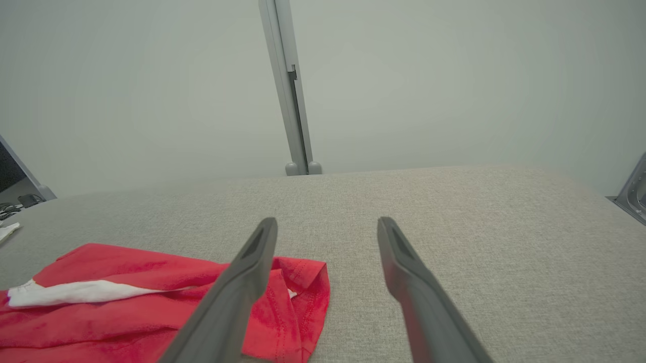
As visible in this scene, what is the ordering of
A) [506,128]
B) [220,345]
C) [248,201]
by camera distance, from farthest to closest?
[506,128] > [248,201] > [220,345]

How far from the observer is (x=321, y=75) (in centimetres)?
61.9

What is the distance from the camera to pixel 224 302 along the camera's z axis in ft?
0.221

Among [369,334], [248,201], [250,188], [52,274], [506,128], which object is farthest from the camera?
[506,128]

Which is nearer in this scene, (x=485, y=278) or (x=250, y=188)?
(x=485, y=278)

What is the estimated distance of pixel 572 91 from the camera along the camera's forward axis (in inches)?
22.82

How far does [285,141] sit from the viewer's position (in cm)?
72.9

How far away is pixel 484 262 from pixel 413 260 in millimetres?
208

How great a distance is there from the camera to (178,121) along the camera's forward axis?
2.346ft

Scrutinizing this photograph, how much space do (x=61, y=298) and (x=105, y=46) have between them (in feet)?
2.377

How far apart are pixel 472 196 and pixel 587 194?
0.154 metres

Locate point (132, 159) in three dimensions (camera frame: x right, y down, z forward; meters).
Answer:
(-0.621, -0.137, 0.799)

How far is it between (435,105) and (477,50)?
0.141 metres

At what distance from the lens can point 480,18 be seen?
520 mm

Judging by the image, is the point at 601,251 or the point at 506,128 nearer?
the point at 601,251

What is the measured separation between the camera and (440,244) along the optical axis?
0.265 metres

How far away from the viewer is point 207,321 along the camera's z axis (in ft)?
0.202

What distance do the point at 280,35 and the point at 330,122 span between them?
238 millimetres

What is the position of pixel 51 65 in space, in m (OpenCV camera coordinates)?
(-0.748, -0.375, 0.642)

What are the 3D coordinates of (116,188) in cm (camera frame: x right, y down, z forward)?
(-74.0, -4.6, 87.4)

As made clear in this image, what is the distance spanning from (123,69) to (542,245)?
0.943 m

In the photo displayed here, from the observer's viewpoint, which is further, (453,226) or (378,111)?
(378,111)

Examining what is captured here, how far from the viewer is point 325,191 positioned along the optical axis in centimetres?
38.1
